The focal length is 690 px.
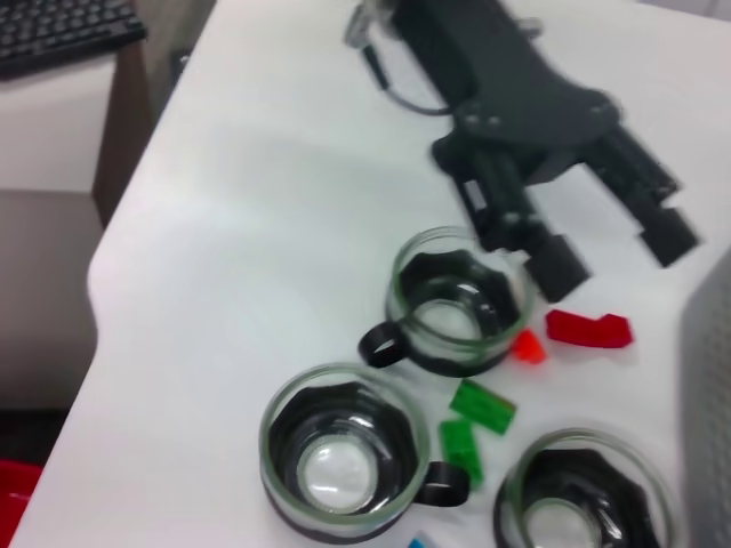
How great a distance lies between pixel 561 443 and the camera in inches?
12.81

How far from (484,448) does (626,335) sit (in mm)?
112

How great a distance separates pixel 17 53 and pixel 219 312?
55.8cm

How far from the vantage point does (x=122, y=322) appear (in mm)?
375

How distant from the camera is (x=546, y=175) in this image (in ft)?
0.991

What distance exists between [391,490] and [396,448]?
0.064 ft

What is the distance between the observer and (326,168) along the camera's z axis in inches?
17.94

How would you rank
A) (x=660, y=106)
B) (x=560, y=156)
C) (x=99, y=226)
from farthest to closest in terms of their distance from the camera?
(x=99, y=226) → (x=660, y=106) → (x=560, y=156)

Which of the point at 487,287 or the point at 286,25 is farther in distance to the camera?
the point at 286,25

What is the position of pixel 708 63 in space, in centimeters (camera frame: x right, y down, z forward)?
(27.5, -17.4, 57.1)

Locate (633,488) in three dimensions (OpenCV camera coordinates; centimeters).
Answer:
(12.1, 9.9, 32.5)

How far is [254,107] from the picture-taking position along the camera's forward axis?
479 millimetres

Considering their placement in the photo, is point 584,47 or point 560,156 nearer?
point 560,156

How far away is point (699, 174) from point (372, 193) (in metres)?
0.237

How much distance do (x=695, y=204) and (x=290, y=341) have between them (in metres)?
0.295

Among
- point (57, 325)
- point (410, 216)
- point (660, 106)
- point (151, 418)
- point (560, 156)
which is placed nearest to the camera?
point (560, 156)

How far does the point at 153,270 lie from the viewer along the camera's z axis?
0.395m

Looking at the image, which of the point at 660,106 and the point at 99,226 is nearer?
the point at 660,106

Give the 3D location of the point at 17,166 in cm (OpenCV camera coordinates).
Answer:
(-36.0, -11.2, 70.8)

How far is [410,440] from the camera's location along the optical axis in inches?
12.78

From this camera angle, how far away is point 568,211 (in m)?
0.459

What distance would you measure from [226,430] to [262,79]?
0.867 feet

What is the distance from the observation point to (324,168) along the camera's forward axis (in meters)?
0.455
